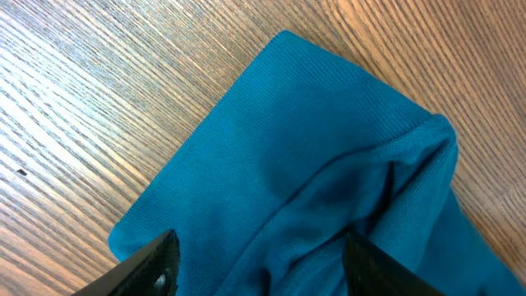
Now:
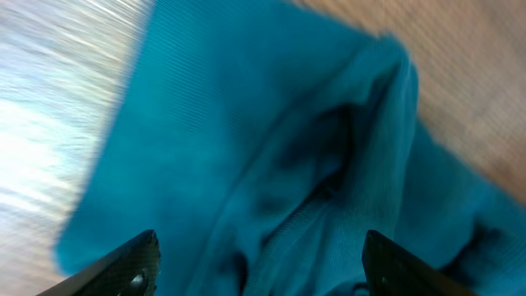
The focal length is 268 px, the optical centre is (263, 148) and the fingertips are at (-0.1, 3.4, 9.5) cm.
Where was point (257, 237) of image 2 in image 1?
[287, 258]
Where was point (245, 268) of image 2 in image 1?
[268, 284]
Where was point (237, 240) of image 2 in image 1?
[268, 257]
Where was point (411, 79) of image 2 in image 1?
[453, 154]
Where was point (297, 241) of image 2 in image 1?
[322, 270]
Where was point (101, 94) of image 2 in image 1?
[196, 108]
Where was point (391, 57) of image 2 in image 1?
[442, 134]
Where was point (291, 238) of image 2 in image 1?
[317, 266]
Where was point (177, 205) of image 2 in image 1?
[228, 215]
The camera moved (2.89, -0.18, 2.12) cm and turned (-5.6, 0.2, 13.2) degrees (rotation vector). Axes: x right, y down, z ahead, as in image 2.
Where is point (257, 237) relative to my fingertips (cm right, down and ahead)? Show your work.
Match in image 1: (287, 258)
Lens distortion: small
Corrected for the turn = (287, 258) rotated by (5.6, -0.2, -13.2) degrees = (306, 221)
Parallax in x = 306 − 257 = 49 px
Pixels from centre = 306 − 263 = 43 px
Depth = (focal length × move right − pixels from centre × move ahead) ÷ parallax = (268 × 2.89 − 43 × 2.12) ÷ 49 = (774.52 − 91.16) ÷ 49 = 683.36 ÷ 49 = 13.9 cm
Right of the camera = (x − centre x) × depth ÷ focal length = (257 − 263) × 13.9 ÷ 268 = -0.3 cm
Down from the camera = (y − centre y) × depth ÷ focal length = (237 − 148) × 13.9 ÷ 268 = 4.6 cm
Offset = (right, down, depth) − fingertips = (-0.3, 4.6, 13.9) − (-0.1, 3.4, 9.5) = (-0.2, 1.2, 4.4) cm
Between the fingers? no
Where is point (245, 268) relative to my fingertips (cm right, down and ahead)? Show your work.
Match in image 1: (268, 284)
Lens distortion: small
Corrected for the turn = (268, 284) rotated by (5.6, -0.2, -13.2) degrees = (294, 248)
Parallax in x = 294 − 245 = 49 px
Pixels from centre = 294 − 263 = 31 px
Depth = (focal length × move right − pixels from centre × move ahead) ÷ parallax = (268 × 2.89 − 31 × 2.12) ÷ 49 = (774.52 − 65.72) ÷ 49 = 708.8 ÷ 49 = 14.5 cm
Right of the camera = (x − centre x) × depth ÷ focal length = (245 − 263) × 14.5 ÷ 268 = -1.0 cm
Down from the camera = (y − centre y) × depth ÷ focal length = (268 − 148) × 14.5 ÷ 268 = 6.5 cm
Offset = (right, down, depth) − fingertips = (-1.0, 6.5, 14.5) − (-0.1, 3.4, 9.5) = (-0.9, 3.1, 5.0) cm
Between the fingers? no
